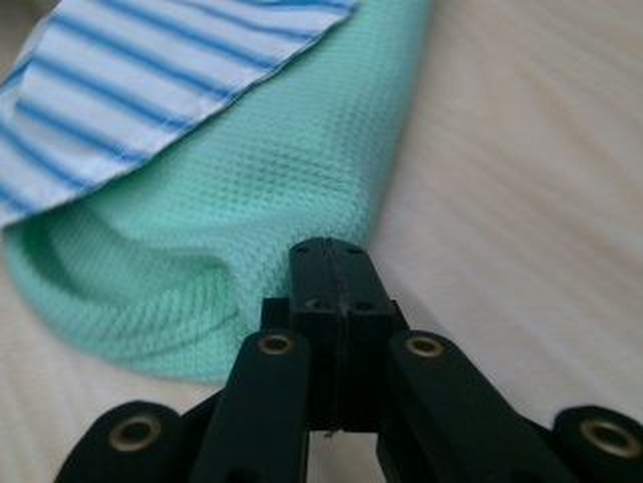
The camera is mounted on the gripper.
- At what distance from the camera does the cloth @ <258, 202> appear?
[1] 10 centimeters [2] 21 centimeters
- [1]
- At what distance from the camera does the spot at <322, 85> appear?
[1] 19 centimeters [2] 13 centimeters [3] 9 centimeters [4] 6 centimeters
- [2]
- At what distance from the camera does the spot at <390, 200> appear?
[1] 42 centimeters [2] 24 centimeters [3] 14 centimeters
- [3]
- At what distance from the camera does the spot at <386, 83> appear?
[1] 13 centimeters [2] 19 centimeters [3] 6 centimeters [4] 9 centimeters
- [1]
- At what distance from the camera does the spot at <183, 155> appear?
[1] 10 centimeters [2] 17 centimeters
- [1]
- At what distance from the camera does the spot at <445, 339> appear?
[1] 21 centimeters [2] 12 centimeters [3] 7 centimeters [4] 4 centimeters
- [3]
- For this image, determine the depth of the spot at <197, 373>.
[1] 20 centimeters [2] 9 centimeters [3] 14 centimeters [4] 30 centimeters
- [2]
